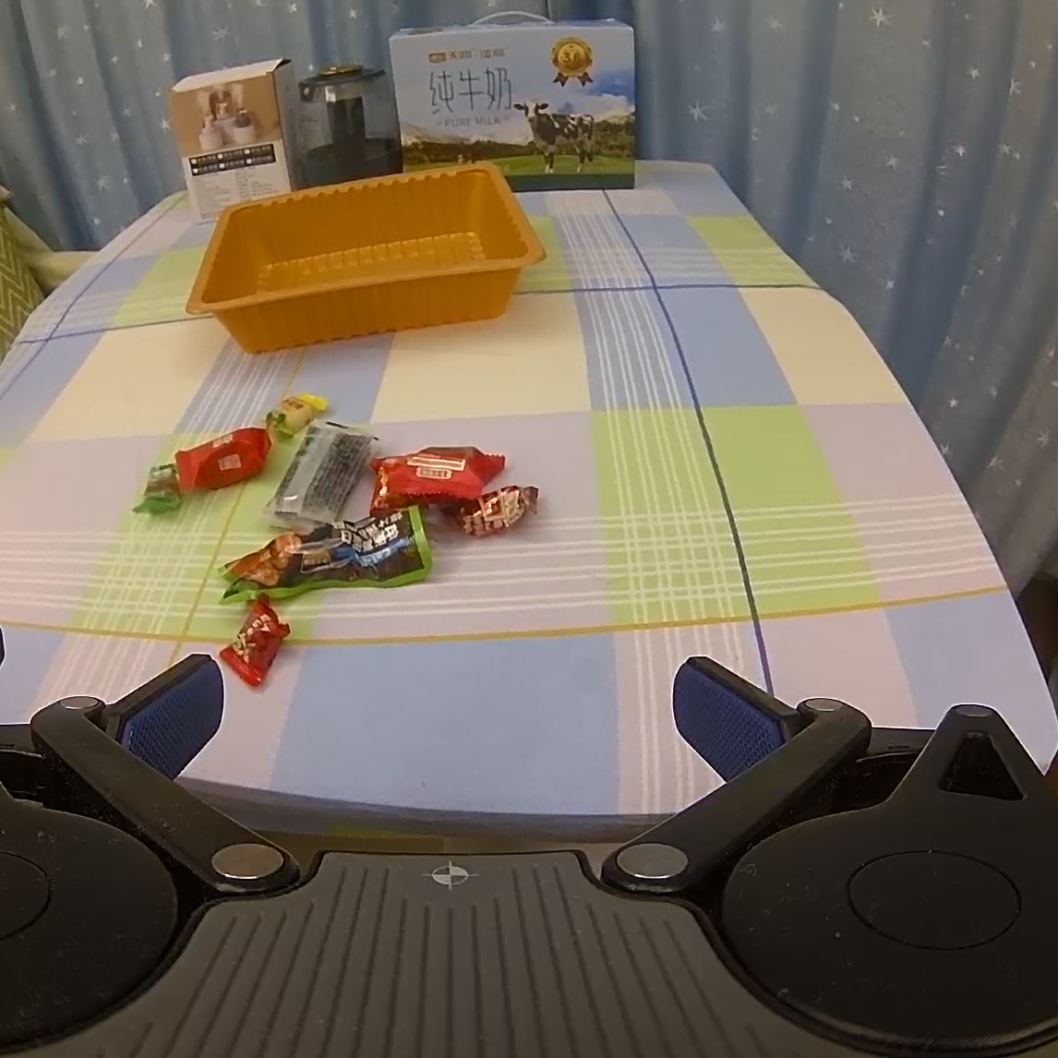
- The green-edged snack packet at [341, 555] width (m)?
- 0.030 m
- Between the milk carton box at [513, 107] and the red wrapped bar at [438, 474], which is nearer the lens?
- the red wrapped bar
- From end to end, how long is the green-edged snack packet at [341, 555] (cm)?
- 10.4 cm
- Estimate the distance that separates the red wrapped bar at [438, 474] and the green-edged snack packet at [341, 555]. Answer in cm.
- 6.5 cm
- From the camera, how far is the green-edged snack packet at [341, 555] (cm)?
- 35.0 cm
